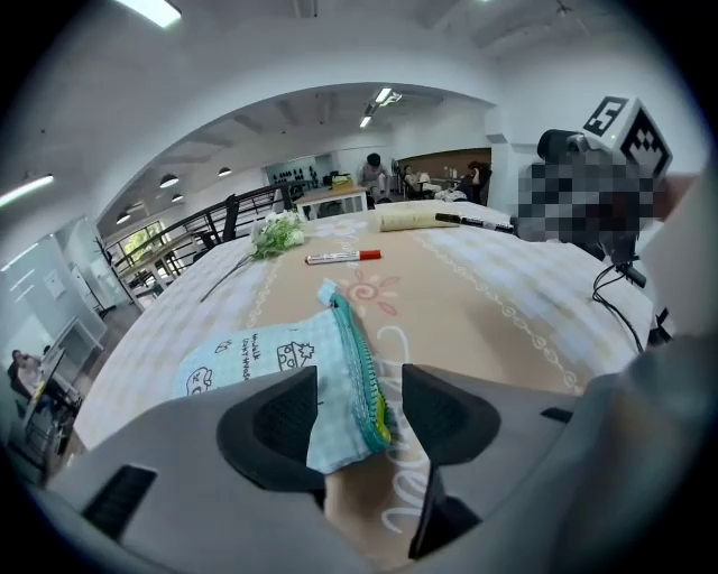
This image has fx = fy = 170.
Prompt: does the camera sit more than 18 centimetres from the spot at (475, 372)
Response: no

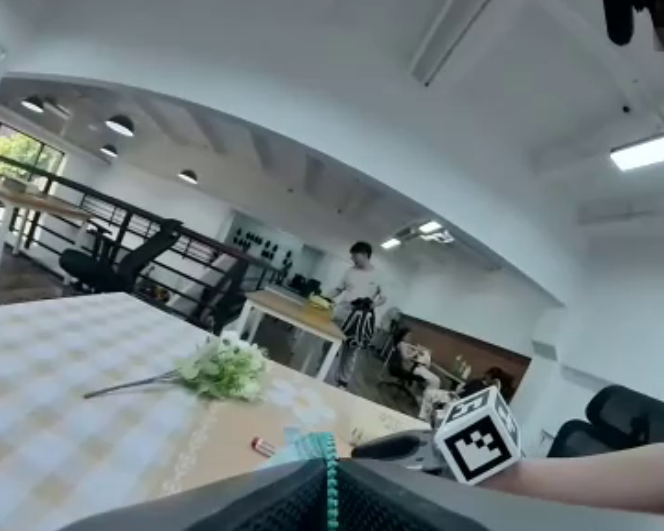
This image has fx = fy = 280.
Prompt: does the camera sit more than 1200 centimetres from the spot at (473, 302)
Response: no

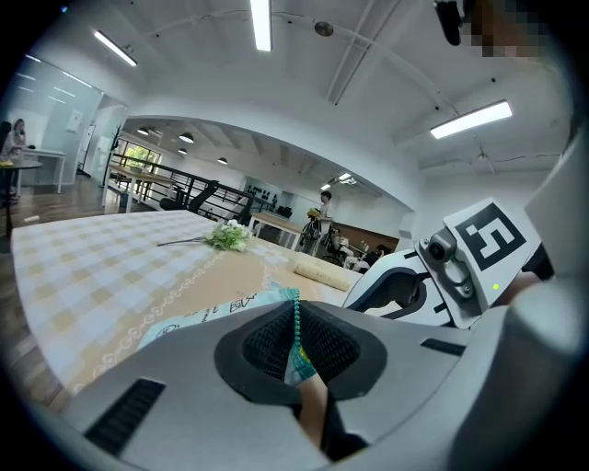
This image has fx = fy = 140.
Prompt: does the camera sit more than 800 centimetres from the spot at (309, 171)
Response: no

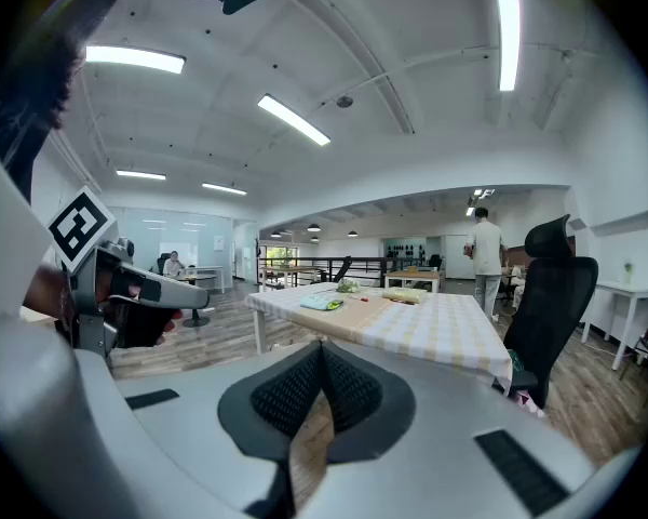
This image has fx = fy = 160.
Prompt: does the camera sit more than 590 centimetres from the spot at (291, 152)
Response: no

